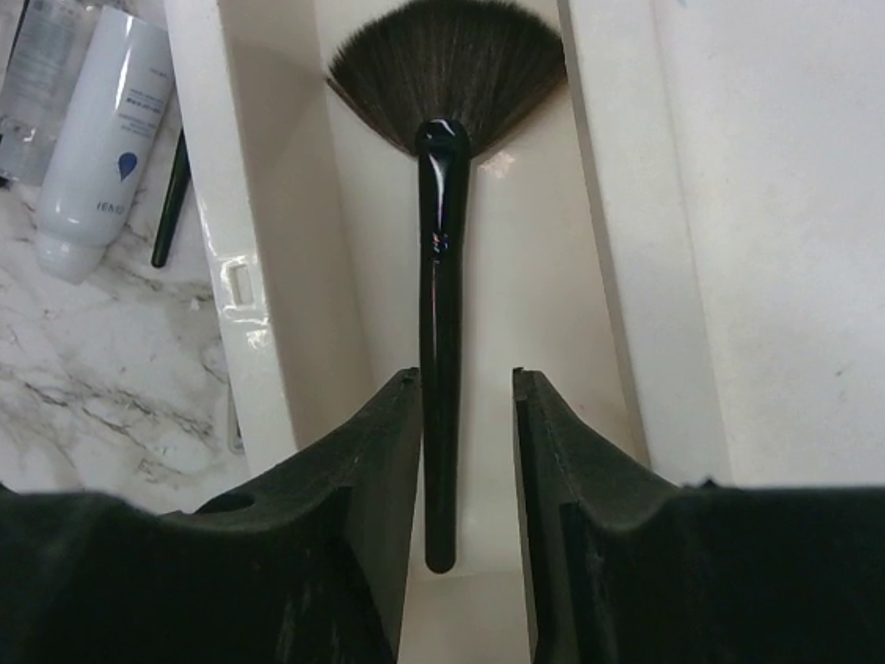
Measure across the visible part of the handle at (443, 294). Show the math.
Real size ≈ 14.9 cm
Edges: (443, 120), (443, 572)
Size in the image = 572 − 120 = 452 px
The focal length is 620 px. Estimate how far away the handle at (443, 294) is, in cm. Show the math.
Depth = focal length × real size ÷ size in the image = 620 × 14.9 ÷ 452 = 20.4 cm
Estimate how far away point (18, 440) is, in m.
0.397
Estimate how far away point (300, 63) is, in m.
0.188
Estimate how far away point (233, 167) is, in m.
0.146
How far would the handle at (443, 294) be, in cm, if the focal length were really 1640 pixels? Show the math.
Depth = focal length × real size ÷ size in the image = 1640 × 14.9 ÷ 452 = 54.1 cm
